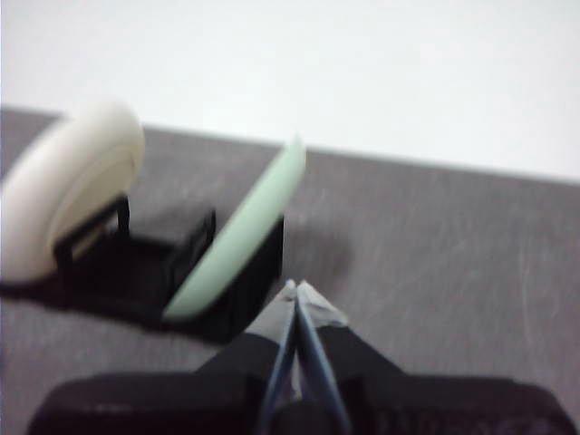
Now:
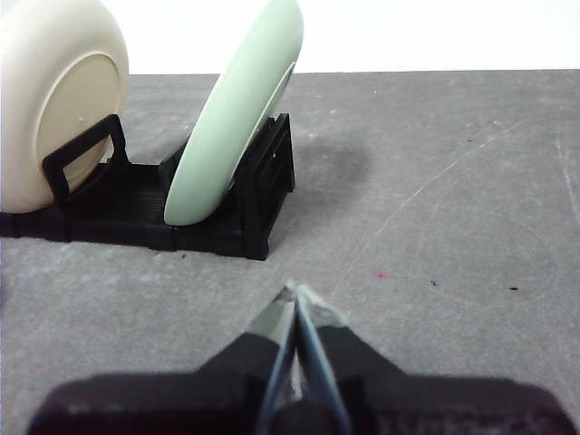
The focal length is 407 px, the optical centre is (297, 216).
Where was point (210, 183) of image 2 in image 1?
[209, 294]
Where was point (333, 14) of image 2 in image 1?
[333, 101]
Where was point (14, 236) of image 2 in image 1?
[14, 299]
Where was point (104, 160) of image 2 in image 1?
[107, 233]
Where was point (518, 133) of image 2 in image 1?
[487, 242]
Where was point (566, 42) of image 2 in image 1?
[539, 152]
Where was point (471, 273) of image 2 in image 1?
hidden
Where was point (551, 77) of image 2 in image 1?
[523, 183]
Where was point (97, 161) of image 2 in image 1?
[101, 234]
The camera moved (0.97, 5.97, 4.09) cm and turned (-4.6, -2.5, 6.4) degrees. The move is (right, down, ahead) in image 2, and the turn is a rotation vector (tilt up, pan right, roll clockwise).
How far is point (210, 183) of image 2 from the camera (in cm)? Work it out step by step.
In image 1: (209, 294)
Lens distortion: small
Corrected for the turn = (209, 294) rotated by (4.6, 2.5, -6.4) degrees = (236, 268)
Shift in y = 268 - 183 = 85 px
Pixels from centre = 268 - 216 = 52 px
Depth = (focal length × move down - pixels from centre × move ahead) / shift = (407 × 5.97 - 52 × 4.09) / 85 = (2429.79 - 212.68) / 85 = 2217.11 / 85 = 26.1 cm
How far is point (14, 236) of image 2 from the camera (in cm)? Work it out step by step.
In image 1: (14, 299)
Lens distortion: small
Corrected for the turn = (14, 299) rotated by (4.6, 2.5, -6.4) degrees = (52, 292)
Shift in y = 292 - 236 = 56 px
Pixels from centre = 292 - 216 = 76 px
Depth = (focal length × move down - pixels from centre × move ahead) / shift = (407 × 5.97 - 76 × 4.09) / 56 = (2429.79 - 310.84) / 56 = 2118.95 / 56 = 37.8 cm
